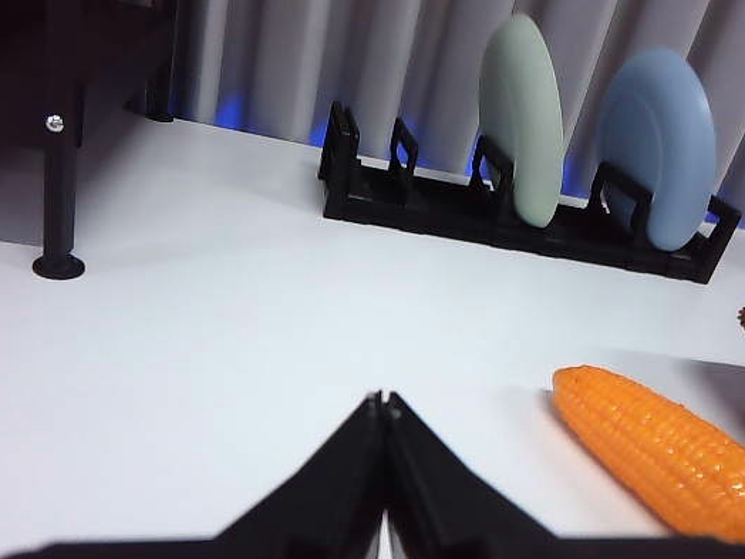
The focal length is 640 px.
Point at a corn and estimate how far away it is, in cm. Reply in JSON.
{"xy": [683, 467], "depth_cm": 30.4}
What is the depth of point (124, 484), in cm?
26.7
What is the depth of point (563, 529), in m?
0.307
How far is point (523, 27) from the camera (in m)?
0.551
